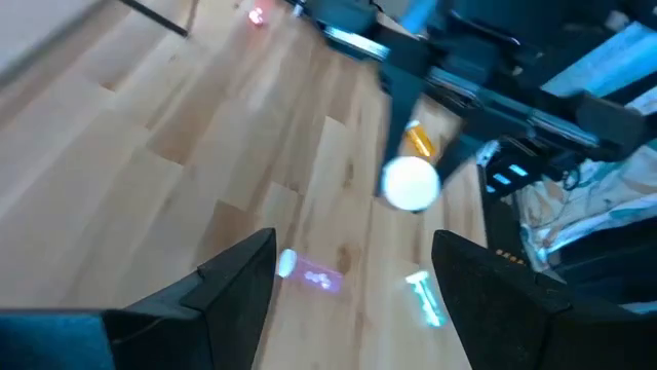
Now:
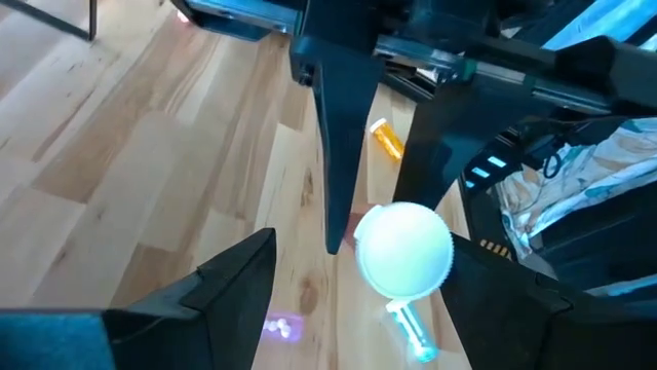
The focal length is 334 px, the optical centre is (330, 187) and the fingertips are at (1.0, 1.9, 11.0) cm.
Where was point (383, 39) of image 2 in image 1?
[435, 69]
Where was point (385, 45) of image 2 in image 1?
[435, 74]
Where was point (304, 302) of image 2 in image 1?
[340, 265]
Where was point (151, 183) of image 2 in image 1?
[229, 154]
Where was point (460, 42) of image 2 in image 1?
[478, 80]
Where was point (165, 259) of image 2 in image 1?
[238, 216]
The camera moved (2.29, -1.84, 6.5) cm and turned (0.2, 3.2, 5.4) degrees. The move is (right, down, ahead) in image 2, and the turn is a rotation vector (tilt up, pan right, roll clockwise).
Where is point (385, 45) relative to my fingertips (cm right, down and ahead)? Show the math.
In image 1: (435, 74)
Lens distortion: small, but the parallax is too slight for a reliable depth
Depth ≈ 11.8 cm
Right of the camera = (x - centre x) × depth / focal length = (385 - 330) × 11.8 / 334 = 1.9 cm
Down from the camera = (y - centre y) × depth / focal length = (45 - 187) × 11.8 / 334 = -5.0 cm
Offset = (right, down, depth) - fingertips = (1.9, -5.0, 11.8) - (1.0, 1.9, 11.0) = (0.9, -6.9, 0.8) cm
Between the fingers? no
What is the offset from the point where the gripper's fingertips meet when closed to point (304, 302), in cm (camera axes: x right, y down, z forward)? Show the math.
In image 1: (340, 265)
Lens distortion: small
Corrected for the turn = (340, 265) rotated by (-0.2, -3.2, -5.4) degrees = (329, 266)
Disparity in y = 266 - 302 = -36 px
Pixels from centre = 266 - 187 = 79 px
Depth = (focal length × move down - pixels from centre × move ahead) / disparity = (334 × (-1.84) - 79 × 6.5) / (-36) = (-614.56 - 513.5) / (-36) = -1128.06 / (-36) = 31.3 cm
Right of the camera = (x - centre x) × depth / focal length = (304 - 330) × 31.3 / 334 = -2.4 cm
Down from the camera = (y - centre y) × depth / focal length = (302 - 187) × 31.3 / 334 = 10.8 cm
Offset = (right, down, depth) - fingertips = (-2.4, 10.8, 31.3) - (1.0, 1.9, 11.0) = (-3.4, 8.9, 20.3) cm
Between the fingers? no
